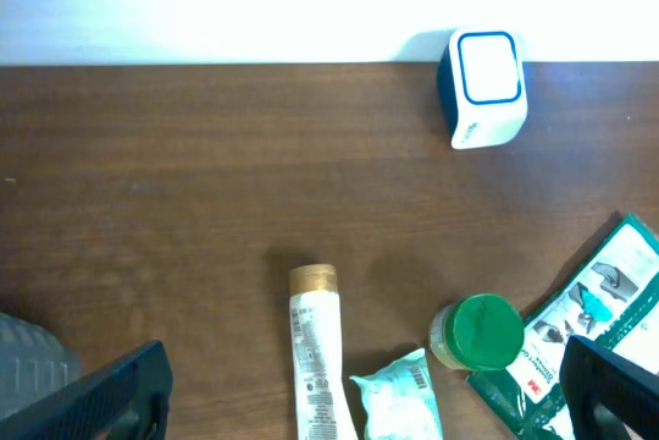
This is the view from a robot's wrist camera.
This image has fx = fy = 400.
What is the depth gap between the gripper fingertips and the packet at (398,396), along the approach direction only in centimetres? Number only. 18.6
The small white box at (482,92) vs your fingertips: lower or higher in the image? Higher
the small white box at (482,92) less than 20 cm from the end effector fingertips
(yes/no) No
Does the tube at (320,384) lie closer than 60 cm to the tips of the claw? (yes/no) Yes
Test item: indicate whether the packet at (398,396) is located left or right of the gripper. right
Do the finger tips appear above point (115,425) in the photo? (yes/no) Yes
